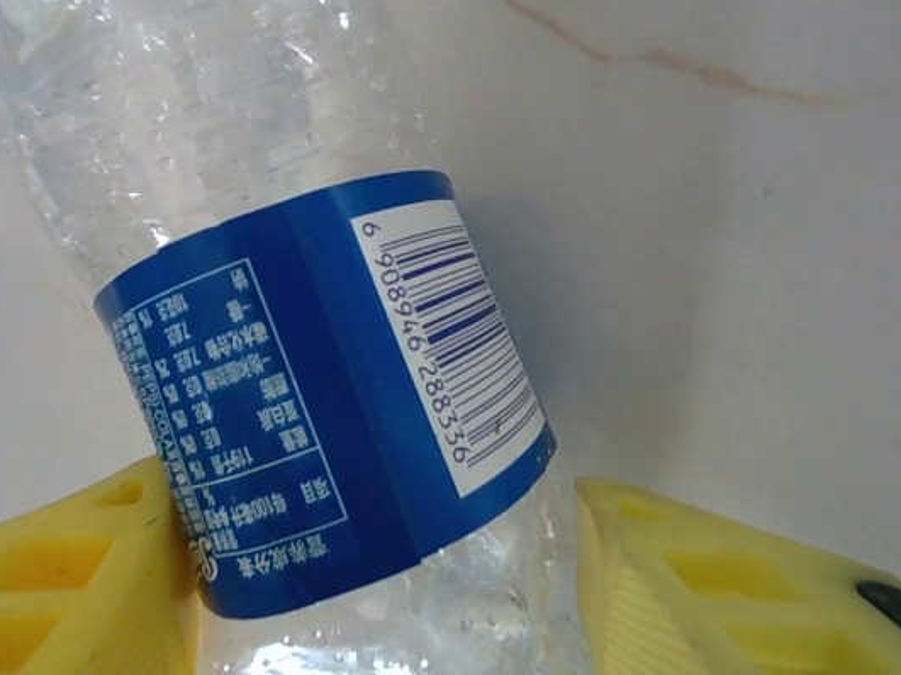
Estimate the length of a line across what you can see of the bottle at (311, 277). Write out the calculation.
Real size ≈ 4.3 cm
Endpoints: (116, 348), (463, 223)
Apparent size = sqrt((463 - 116)^2 + (348 - 223)^2) = 369 px
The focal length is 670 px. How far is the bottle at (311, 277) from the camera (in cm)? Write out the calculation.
Depth = focal length * real size / apparent size = 670 * 4.3 / 369 = 7.8 cm
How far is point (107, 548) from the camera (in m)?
0.070
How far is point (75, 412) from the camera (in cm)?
16.3
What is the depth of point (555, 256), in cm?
11.1
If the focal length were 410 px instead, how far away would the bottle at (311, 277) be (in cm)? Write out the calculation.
Depth = focal length * real size / apparent size = 410 * 4.3 / 369 = 4.8 cm
